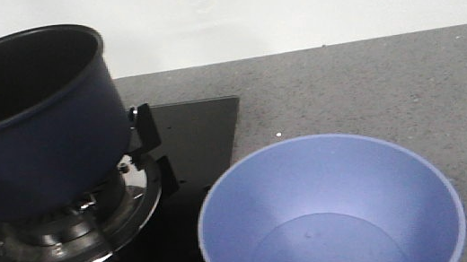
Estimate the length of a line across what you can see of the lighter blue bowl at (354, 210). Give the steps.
True size ≈ 14.3 cm
Edges: (198, 226), (464, 241)
Apparent size = √((464 − 198)² + (241 − 226)²) = 266 px
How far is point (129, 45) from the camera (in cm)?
59.8
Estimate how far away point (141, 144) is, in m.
0.449
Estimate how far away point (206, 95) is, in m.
0.542
